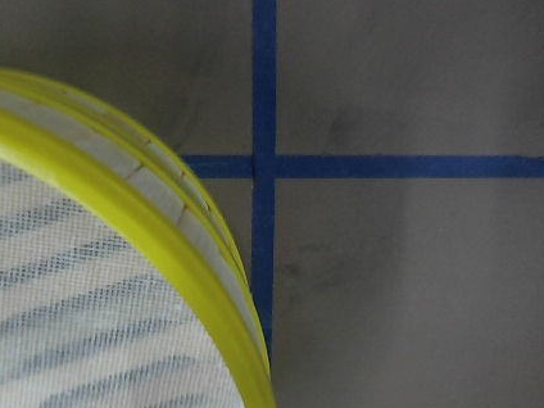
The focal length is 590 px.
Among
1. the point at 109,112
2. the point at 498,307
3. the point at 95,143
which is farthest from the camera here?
the point at 498,307

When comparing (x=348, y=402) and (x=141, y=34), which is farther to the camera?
(x=348, y=402)

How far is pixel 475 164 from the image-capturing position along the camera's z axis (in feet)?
0.872

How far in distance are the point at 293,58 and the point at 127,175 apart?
0.404ft

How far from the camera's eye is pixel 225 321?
0.144m

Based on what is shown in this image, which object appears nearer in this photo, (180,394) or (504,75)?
(180,394)

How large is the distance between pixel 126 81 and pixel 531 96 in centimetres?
17.5

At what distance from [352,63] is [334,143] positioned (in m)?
0.034

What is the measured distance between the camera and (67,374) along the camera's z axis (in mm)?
179

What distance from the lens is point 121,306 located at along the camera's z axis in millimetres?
175

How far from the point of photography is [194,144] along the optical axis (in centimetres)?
25.4

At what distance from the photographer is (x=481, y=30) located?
0.254 meters

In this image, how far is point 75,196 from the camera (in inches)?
5.25

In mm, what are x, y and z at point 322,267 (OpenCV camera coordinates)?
(23, 29, 270)

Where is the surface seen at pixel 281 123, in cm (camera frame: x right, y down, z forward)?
(0.4, -3.4, 25.6)

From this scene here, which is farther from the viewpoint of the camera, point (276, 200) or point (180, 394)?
point (276, 200)

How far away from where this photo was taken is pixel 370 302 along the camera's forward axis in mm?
275

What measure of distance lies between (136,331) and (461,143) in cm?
16.5

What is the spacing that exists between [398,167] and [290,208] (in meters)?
0.051

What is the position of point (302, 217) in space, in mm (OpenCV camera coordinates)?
(13, 6, 264)

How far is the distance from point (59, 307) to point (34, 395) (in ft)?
0.101

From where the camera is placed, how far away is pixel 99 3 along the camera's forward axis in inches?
9.48

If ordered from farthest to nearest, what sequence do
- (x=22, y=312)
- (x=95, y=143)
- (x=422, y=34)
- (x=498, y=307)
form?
(x=498, y=307)
(x=422, y=34)
(x=22, y=312)
(x=95, y=143)
